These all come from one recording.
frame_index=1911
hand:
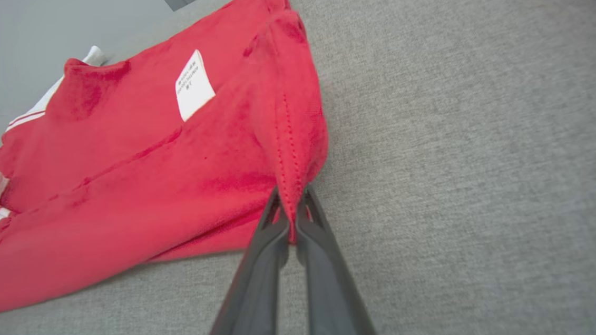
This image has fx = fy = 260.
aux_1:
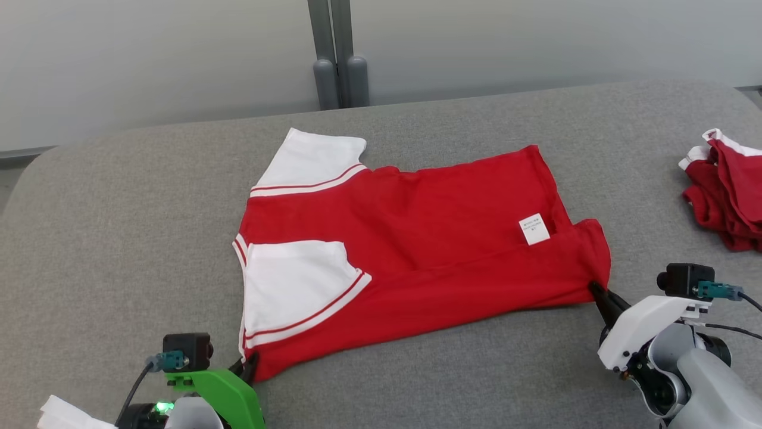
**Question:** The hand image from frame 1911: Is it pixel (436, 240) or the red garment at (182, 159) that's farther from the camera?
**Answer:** Of the two, pixel (436, 240) and the red garment at (182, 159), the farther is the red garment at (182, 159).

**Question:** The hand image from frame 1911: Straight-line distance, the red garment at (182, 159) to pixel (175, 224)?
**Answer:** The estimated distance from pixel (175, 224) to the red garment at (182, 159) is 3.9 centimeters.

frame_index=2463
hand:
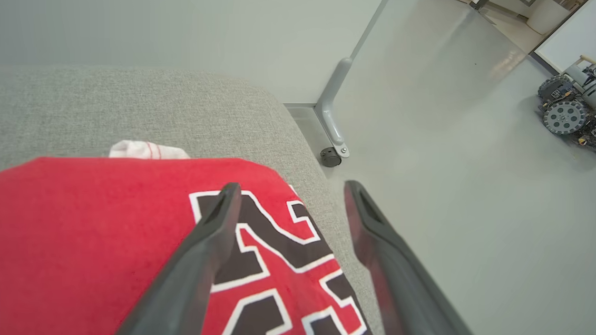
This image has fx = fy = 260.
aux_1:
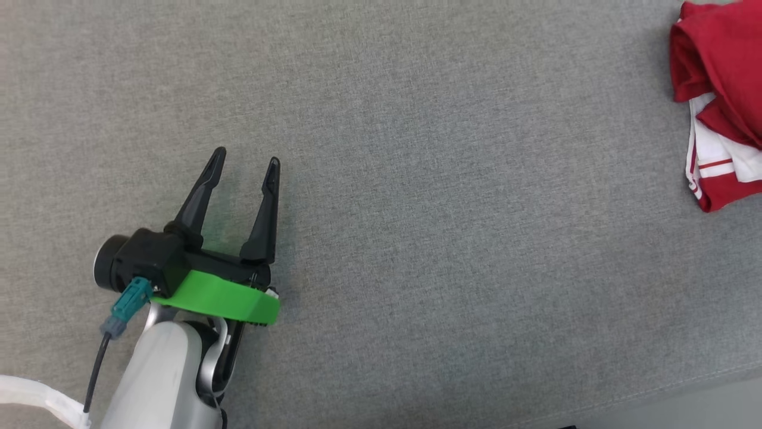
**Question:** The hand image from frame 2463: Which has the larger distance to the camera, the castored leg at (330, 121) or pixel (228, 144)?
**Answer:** Checking the castored leg at (330, 121) against pixel (228, 144), the farther from the camera turns out to be the castored leg at (330, 121).

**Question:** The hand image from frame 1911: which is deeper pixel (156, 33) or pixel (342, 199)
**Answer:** Of the two, pixel (156, 33) and pixel (342, 199), the farther is pixel (156, 33).

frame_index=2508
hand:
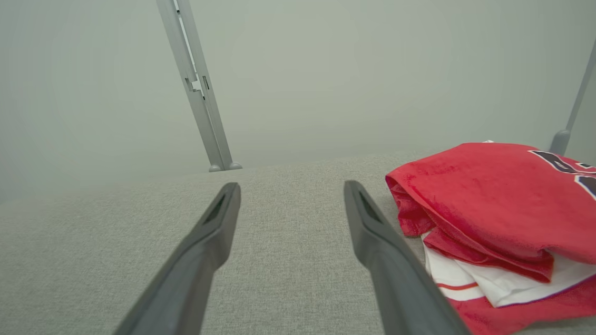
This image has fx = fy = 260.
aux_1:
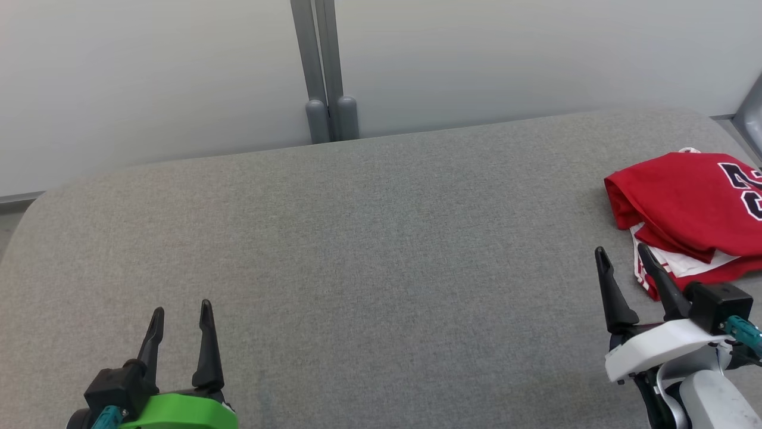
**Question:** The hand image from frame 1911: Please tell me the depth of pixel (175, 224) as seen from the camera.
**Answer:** Looking through the camera, pixel (175, 224) is about 13.5 centimeters away.

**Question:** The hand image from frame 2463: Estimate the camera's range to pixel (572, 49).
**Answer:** Looking through the camera, pixel (572, 49) is about 243.6 centimeters away.

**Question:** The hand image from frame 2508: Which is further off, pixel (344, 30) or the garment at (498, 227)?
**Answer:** Between pixel (344, 30) and the garment at (498, 227), the object deeper in the scene is pixel (344, 30).

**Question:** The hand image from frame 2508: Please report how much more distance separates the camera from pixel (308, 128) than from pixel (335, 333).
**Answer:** The camera's distance to pixel (308, 128) is greater than its distance to pixel (335, 333) by 54.1 centimeters.

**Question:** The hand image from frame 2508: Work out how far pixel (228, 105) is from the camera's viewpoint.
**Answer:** From the look of it, pixel (228, 105) is 71.4 centimeters from the camera.

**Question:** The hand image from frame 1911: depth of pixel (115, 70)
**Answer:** Pixel (115, 70) lies at roughly 24.3 centimeters from the camera.

